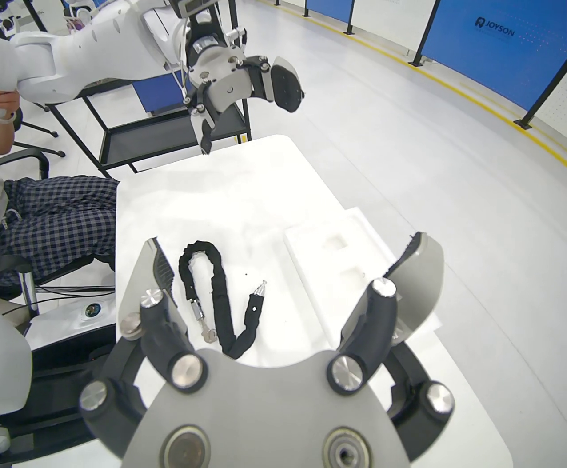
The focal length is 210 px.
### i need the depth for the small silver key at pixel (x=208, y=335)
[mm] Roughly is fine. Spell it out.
Four hundred twenty-one millimetres.

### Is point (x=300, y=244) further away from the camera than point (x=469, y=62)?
No.

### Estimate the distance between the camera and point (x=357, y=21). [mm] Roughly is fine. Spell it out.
Two thousand eight hundred one millimetres.

